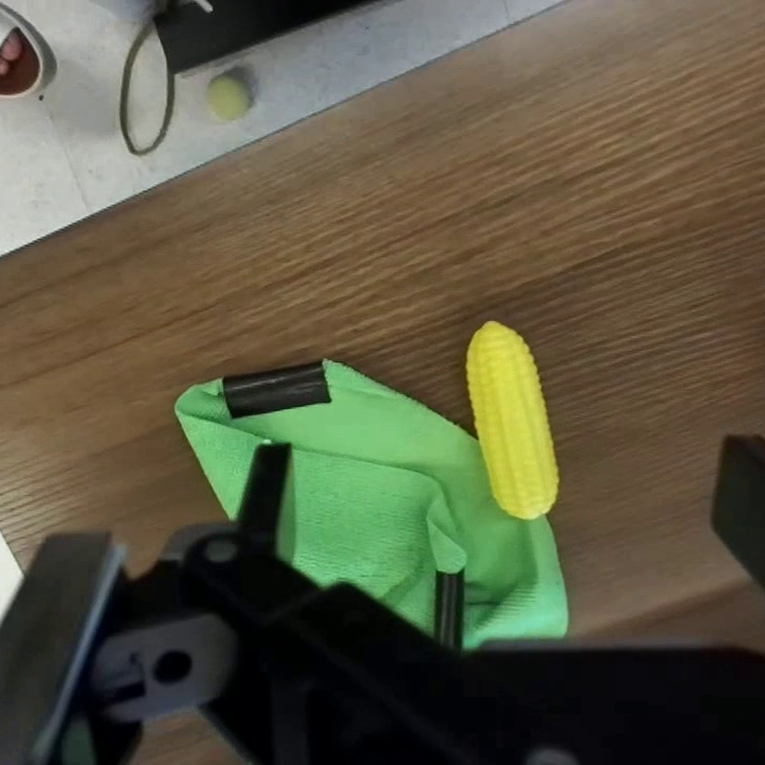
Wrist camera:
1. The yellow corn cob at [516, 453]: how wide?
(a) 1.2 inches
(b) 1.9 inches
a
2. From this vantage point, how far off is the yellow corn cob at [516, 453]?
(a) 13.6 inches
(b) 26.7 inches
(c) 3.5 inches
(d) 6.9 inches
a
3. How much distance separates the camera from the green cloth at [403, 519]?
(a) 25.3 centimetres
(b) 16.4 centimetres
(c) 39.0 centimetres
c
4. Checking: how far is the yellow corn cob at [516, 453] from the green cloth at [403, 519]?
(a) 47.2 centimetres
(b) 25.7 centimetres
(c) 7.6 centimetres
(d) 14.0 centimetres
c
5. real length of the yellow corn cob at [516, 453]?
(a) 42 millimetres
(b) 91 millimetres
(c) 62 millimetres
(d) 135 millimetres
b
